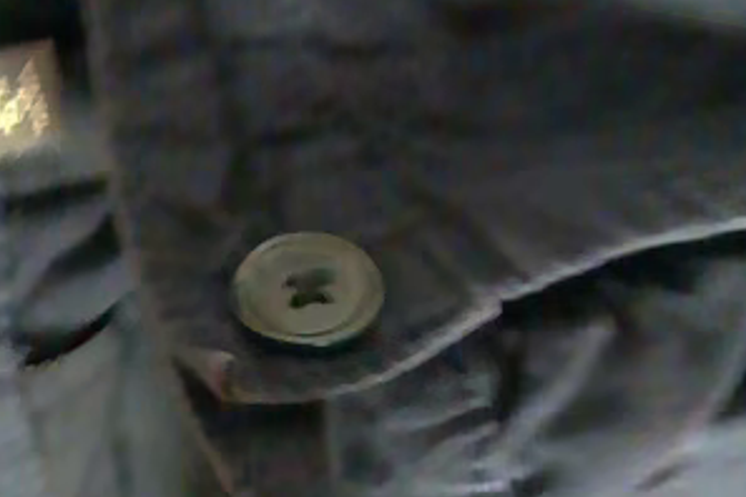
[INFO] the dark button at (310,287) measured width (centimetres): 2.7
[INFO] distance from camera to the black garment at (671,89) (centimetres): 16.0
